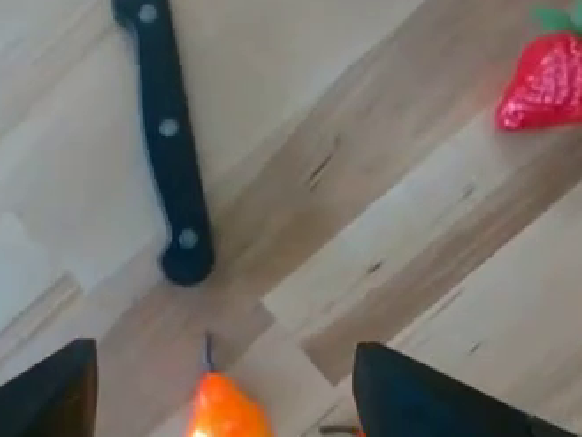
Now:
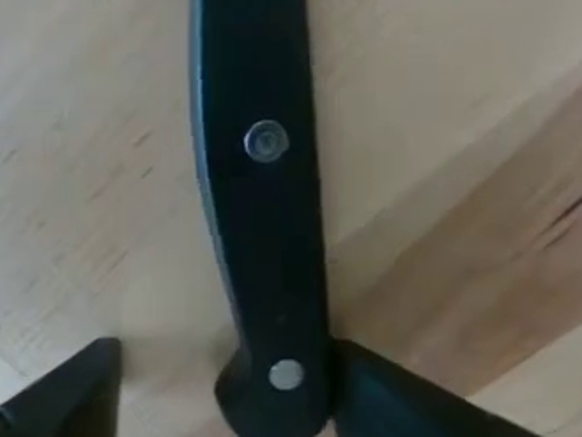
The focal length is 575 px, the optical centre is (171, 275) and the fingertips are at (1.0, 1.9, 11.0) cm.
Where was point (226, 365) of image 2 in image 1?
[159, 252]
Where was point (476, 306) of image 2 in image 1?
[281, 223]
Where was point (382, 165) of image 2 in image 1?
[226, 148]
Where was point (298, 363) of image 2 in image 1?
[193, 231]
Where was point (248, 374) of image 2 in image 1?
[171, 243]
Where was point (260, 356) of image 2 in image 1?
[176, 231]
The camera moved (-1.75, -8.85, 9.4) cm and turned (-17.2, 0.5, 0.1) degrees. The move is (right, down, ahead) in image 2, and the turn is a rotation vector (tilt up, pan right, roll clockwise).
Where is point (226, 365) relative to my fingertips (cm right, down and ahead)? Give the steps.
Same point in image 1: (159, 252)
Lens distortion: small
Without the rotation = (159, 252) rotated by (17.2, -0.5, -0.1) degrees = (153, 71)
Disparity in y = 71 - 365 = -294 px
Pixels from centre = 71 - 275 = -204 px
Depth = (focal length * move down - pixels from centre * move ahead) / disparity = (575 * (-8.85) - (-204) * 9.4) / (-294) = (-5088.75 - (-1917.6)) / (-294) = -3171.15 / (-294) = 10.8 cm
Right of the camera = (x - centre x) * depth / focal length = (226 - 171) * 10.8 / 575 = 1.0 cm
Down from the camera = (y - centre y) * depth / focal length = (365 - 275) * 10.8 / 575 = 1.7 cm
From the fingertips = (right, down, depth) - fingertips = (1.0, 1.7, 10.8) - (1.0, 1.9, 11.0) = (0.0, -0.2, -0.2) cm
If I closed now, would that point be between the fingertips? yes
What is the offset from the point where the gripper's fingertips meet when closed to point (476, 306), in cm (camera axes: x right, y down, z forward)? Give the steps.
Same point in image 1: (281, 223)
Lens distortion: small
Without the rotation = (281, 223) rotated by (17.2, -0.5, -0.1) degrees = (284, 38)
Disparity in y = 38 - 306 = -268 px
Pixels from centre = 38 - 275 = -237 px
Depth = (focal length * move down - pixels from centre * move ahead) / disparity = (575 * (-8.85) - (-237) * 9.4) / (-268) = (-5088.75 - (-2227.8)) / (-268) = -2860.95 / (-268) = 10.7 cm
Right of the camera = (x - centre x) * depth / focal length = (476 - 171) * 10.7 / 575 = 5.7 cm
Down from the camera = (y - centre y) * depth / focal length = (306 - 275) * 10.7 / 575 = 0.6 cm
From the fingertips = (right, down, depth) - fingertips = (5.7, 0.6, 10.7) - (1.0, 1.9, 11.0) = (4.7, -1.3, -0.3) cm
If I closed now, would that point be between the fingertips? maybe
